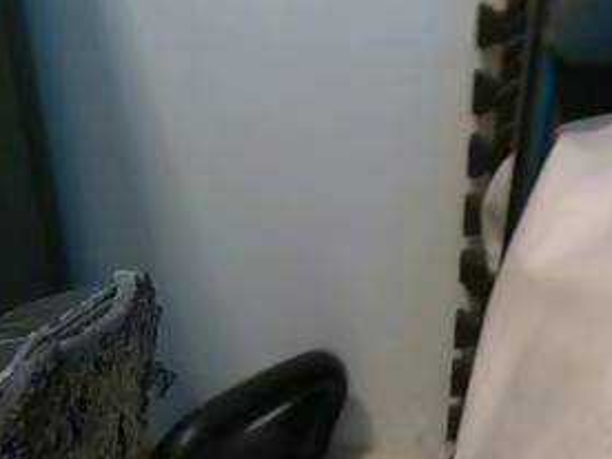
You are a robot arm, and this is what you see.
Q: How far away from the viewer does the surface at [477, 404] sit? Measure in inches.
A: 14.8in.
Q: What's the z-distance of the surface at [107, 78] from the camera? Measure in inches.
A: 30.7in.
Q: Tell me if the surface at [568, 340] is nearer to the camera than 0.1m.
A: No.
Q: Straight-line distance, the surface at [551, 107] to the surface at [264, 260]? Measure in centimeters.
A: 43.3cm.
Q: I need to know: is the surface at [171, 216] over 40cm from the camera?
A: Yes.
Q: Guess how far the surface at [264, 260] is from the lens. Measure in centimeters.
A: 83.9cm.
